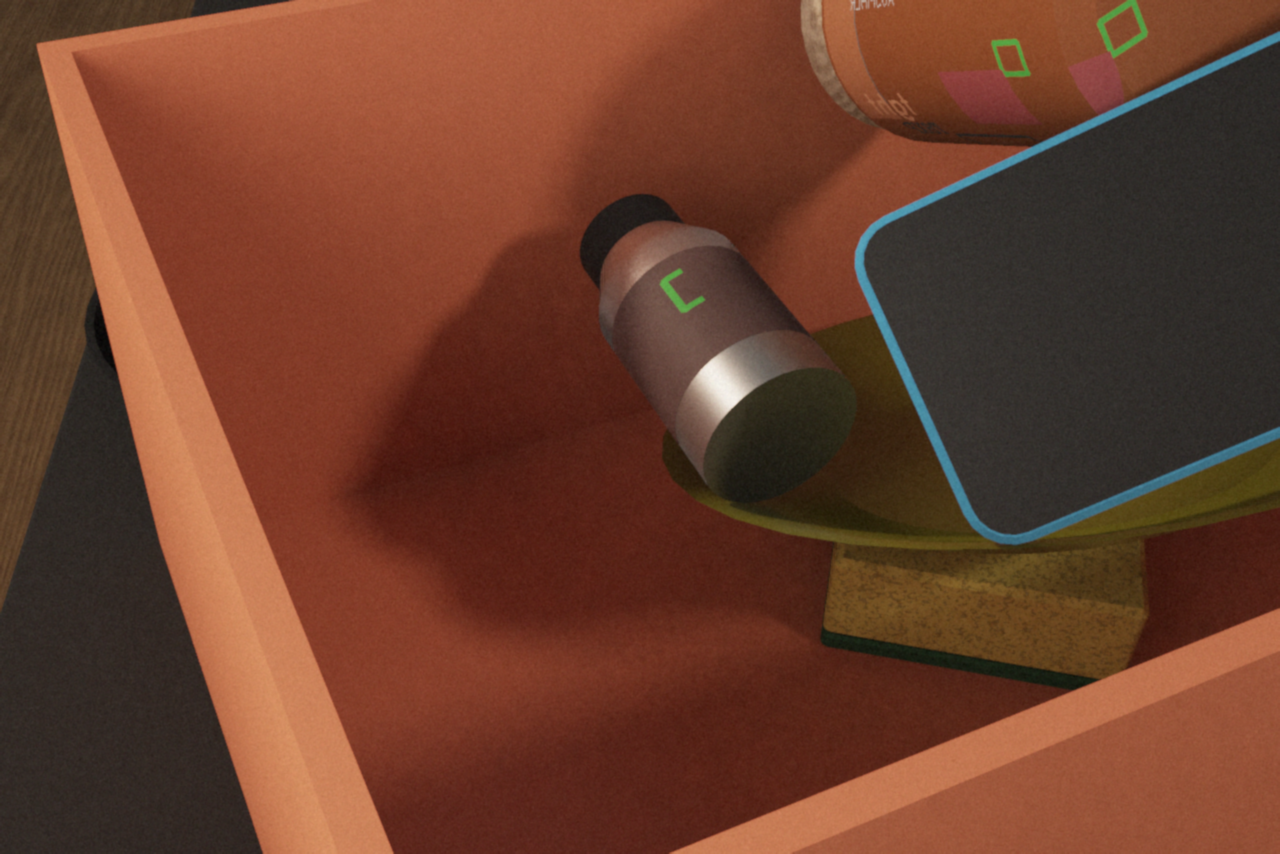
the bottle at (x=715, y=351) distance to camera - 14.2 inches
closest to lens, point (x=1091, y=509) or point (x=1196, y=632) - Point (x=1091, y=509)
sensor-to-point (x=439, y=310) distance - 17.7 inches
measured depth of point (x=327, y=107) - 15.4 inches
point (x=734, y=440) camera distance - 14.2 inches
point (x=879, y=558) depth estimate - 16.6 inches
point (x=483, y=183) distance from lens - 16.8 inches
